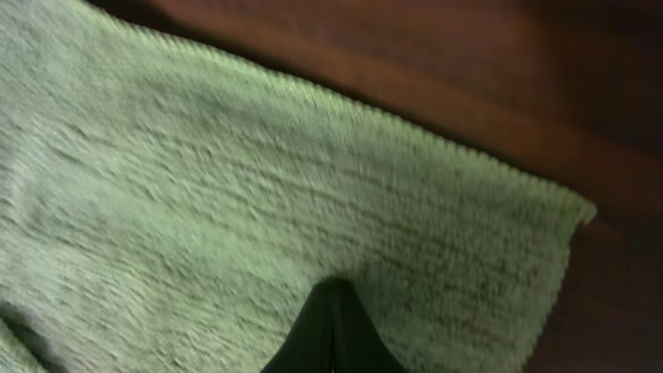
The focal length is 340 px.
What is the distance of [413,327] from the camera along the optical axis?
0.309 feet

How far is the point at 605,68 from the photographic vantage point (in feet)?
0.279

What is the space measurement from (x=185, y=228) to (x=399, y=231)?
6.7 cm

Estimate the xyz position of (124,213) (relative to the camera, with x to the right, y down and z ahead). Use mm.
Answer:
(-68, 10, 111)

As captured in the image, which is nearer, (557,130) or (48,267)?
(557,130)

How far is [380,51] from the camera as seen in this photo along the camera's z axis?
0.313 ft

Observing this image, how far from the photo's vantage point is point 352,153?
97mm

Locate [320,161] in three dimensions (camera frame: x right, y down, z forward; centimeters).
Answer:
(-0.2, -0.7, 9.9)

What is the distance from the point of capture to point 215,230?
105 mm

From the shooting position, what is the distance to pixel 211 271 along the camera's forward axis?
0.106 meters

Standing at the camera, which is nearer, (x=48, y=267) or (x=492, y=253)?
(x=492, y=253)

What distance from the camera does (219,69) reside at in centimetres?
10.4

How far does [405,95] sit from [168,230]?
85 millimetres

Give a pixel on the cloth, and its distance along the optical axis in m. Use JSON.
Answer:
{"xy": [259, 177], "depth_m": 0.102}

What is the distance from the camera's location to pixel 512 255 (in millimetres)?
90

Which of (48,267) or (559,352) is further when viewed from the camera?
(48,267)

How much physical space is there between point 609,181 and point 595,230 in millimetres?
13
